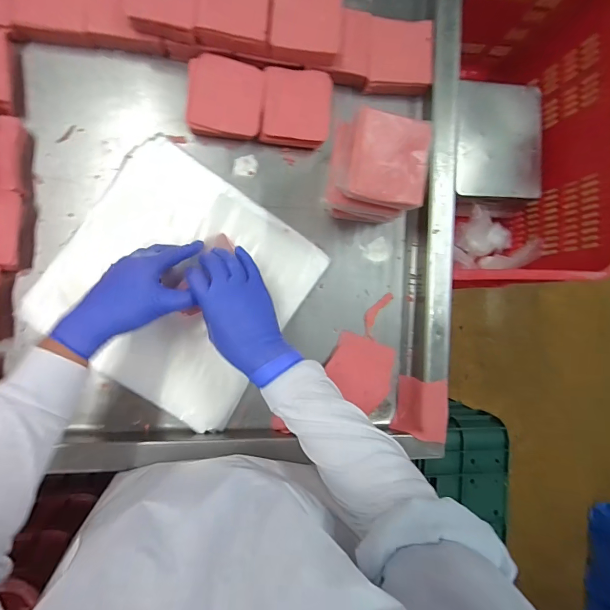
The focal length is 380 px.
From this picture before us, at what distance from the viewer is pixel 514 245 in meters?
0.899

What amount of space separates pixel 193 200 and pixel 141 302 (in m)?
0.181

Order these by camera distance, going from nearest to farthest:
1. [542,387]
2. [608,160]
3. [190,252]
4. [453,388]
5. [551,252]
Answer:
[190,252], [608,160], [551,252], [542,387], [453,388]

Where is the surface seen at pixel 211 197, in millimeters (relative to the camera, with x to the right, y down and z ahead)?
(-128, -147, 515)

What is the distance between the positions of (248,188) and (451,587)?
19.40 inches

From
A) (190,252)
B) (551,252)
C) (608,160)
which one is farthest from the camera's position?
(551,252)

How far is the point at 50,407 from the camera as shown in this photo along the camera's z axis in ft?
1.072

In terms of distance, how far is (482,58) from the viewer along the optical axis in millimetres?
876

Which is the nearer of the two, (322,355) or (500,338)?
(322,355)

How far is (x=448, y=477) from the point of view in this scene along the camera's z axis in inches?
34.27

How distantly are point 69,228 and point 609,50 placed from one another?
94.4 cm

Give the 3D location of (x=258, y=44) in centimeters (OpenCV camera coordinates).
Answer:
(-6.0, -33.4, 48.4)

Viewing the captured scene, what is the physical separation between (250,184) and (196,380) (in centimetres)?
28.5

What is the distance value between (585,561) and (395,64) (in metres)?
2.000

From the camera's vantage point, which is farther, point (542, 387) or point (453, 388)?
point (453, 388)

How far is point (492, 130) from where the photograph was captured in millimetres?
754

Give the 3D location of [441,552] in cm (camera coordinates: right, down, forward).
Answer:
(10.2, 18.5, 28.3)

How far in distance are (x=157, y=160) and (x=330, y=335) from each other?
33.5 centimetres

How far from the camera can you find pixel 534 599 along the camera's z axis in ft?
5.273

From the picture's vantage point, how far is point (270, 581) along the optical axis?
0.217 meters

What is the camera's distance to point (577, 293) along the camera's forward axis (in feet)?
4.927

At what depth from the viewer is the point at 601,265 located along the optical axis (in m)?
0.675

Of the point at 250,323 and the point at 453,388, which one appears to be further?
the point at 453,388
